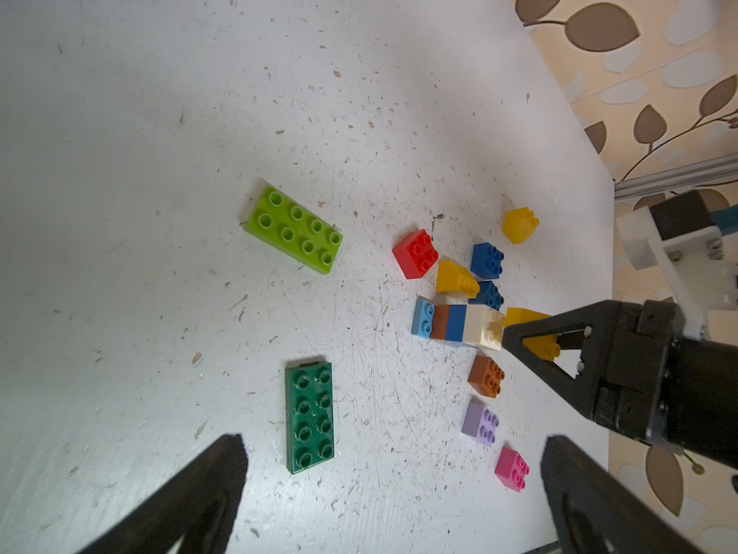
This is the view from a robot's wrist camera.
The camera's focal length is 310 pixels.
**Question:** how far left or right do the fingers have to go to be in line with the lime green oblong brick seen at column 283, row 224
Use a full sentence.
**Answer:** Lining my fingers up with the lime green oblong brick seen at column 283, row 224 takes a sideways move of 7 cm left.

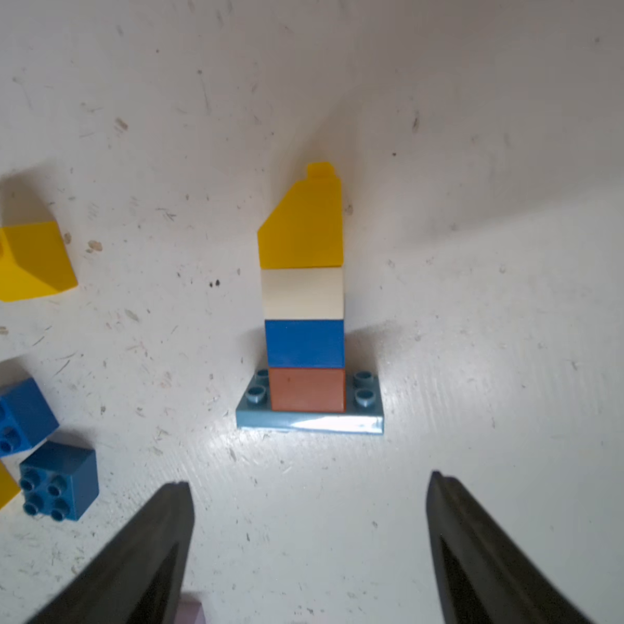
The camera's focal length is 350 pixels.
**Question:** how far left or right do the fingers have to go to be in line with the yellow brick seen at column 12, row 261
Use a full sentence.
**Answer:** Lining my fingers up with the yellow brick seen at column 12, row 261 takes a sideways move of 12 cm left.

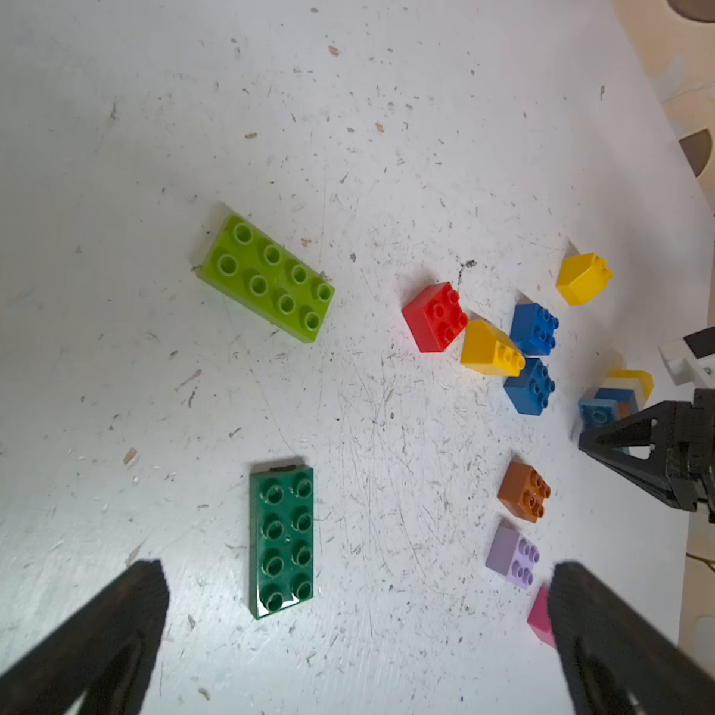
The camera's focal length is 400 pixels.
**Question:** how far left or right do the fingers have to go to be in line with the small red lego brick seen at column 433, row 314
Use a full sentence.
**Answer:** Lining my fingers up with the small red lego brick seen at column 433, row 314 takes a sideways move of 5 cm right.

